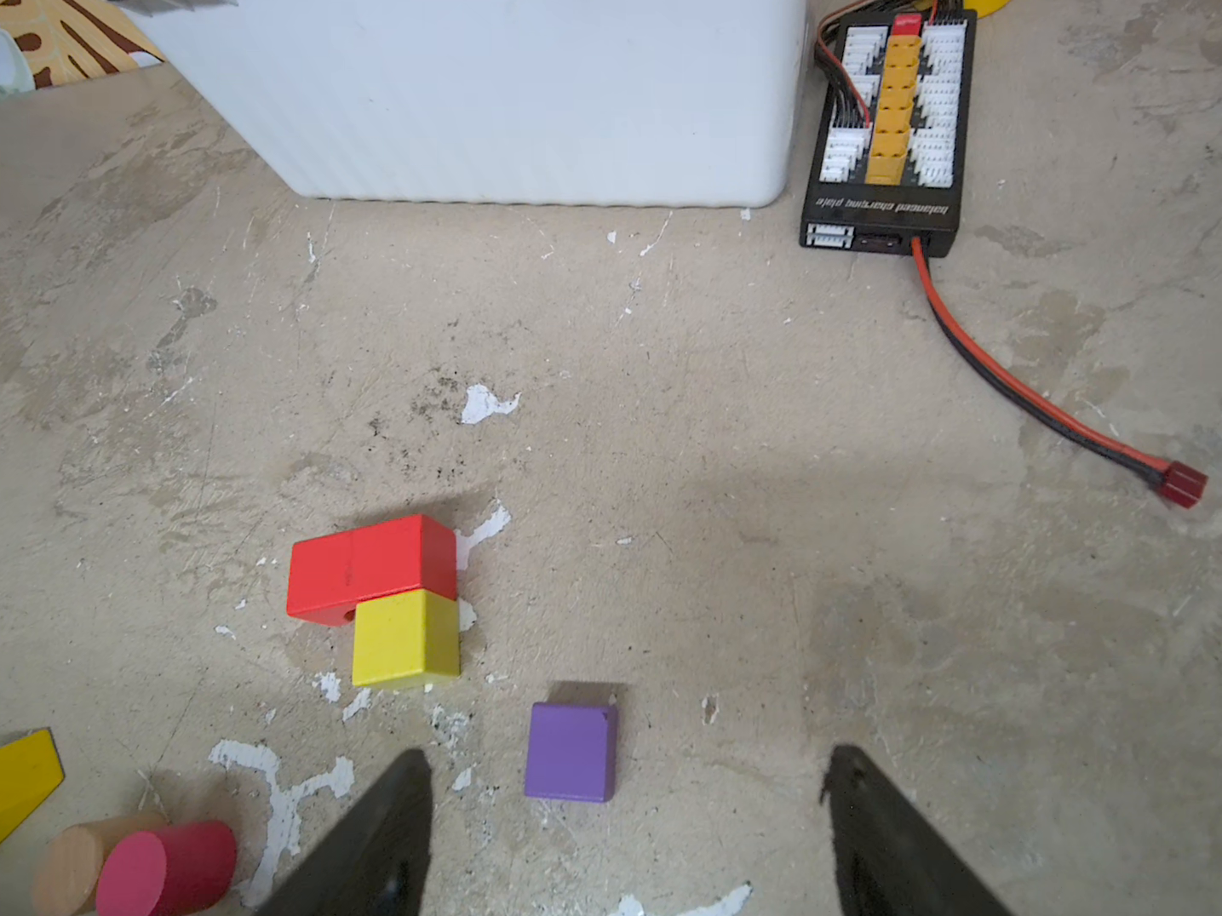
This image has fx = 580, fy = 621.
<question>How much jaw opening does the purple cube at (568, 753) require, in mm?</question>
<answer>32mm</answer>
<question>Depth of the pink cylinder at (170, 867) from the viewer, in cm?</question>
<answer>20.7cm</answer>
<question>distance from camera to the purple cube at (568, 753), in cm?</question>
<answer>20.7cm</answer>
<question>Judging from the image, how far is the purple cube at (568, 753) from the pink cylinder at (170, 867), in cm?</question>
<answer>14.9cm</answer>
